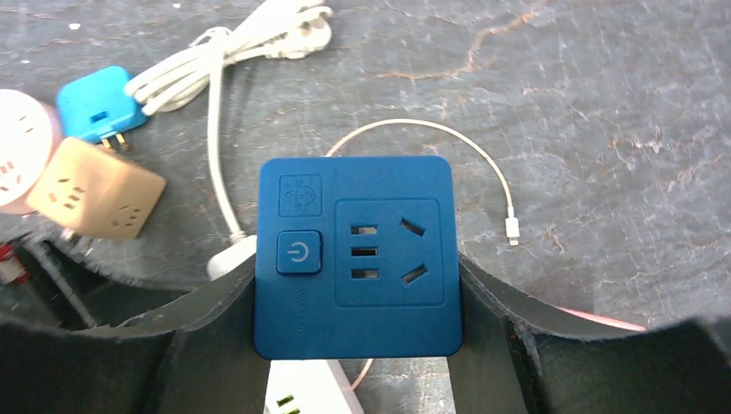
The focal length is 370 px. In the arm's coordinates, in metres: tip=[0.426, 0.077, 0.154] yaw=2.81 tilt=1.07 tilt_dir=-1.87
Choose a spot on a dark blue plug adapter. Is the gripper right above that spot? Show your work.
Dark blue plug adapter: at (356, 288)
Spot straight below the gripper: (359, 250)
Offset right in the picture ≈ 0.001 m
Offset up in the picture ≈ -0.013 m
Picture right, in the arm's axes = (cos(yaw), sin(yaw)) = (cos(2.81), sin(2.81)) = (-0.946, 0.326)
Picture up, in the arm's axes = (-sin(yaw), cos(yaw)) = (-0.326, -0.946)
Move = offset right * picture right + offset up * picture up = 0.001 * (-0.946, 0.326) + (-0.013) * (-0.326, -0.946) = (0.003, 0.013) m
Target = tip + move = (0.426, 0.077) + (0.003, 0.013) = (0.429, 0.090) m
Distance to move = sqrt(0.003^2 + 0.013^2) = 0.013 m
Lined up (within 0.02 m)? 0.013 < 0.02, so yes
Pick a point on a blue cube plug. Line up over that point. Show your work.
Blue cube plug: at (100, 112)
Spot straight below the gripper: (359, 250)
Offset right in the picture ≈ -0.225 m
Offset up in the picture ≈ 0.123 m
Picture right, in the arm's axes = (cos(yaw), sin(yaw)) = (cos(2.81), sin(2.81)) = (-0.946, 0.326)
Picture up, in the arm's axes = (-sin(yaw), cos(yaw)) = (-0.326, -0.946)
Move = offset right * picture right + offset up * picture up = -0.225 * (-0.946, 0.326) + 0.123 * (-0.326, -0.946) = (0.173, -0.190) m
Target = tip + move = (0.426, 0.077) + (0.173, -0.190) = (0.599, -0.113) m
Distance to move = sqrt(0.173^2 + (-0.190)^2) = 0.257 m
Lined up to begin with (within 0.02 m)? 0.257 >= 0.02, so no
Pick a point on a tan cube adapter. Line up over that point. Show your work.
Tan cube adapter: at (97, 193)
Spot straight below the gripper: (359, 250)
Offset right in the picture ≈ -0.188 m
Offset up in the picture ≈ 0.046 m
Picture right, in the arm's axes = (cos(yaw), sin(yaw)) = (cos(2.81), sin(2.81)) = (-0.946, 0.326)
Picture up, in the arm's axes = (-sin(yaw), cos(yaw)) = (-0.326, -0.946)
Move = offset right * picture right + offset up * picture up = -0.188 * (-0.946, 0.326) + 0.046 * (-0.326, -0.946) = (0.163, -0.105) m
Target = tip + move = (0.426, 0.077) + (0.163, -0.105) = (0.589, -0.028) m
Distance to move = sqrt(0.163^2 + (-0.105)^2) = 0.194 m
Lined up to begin with (within 0.02 m)? 0.194 >= 0.02, so no
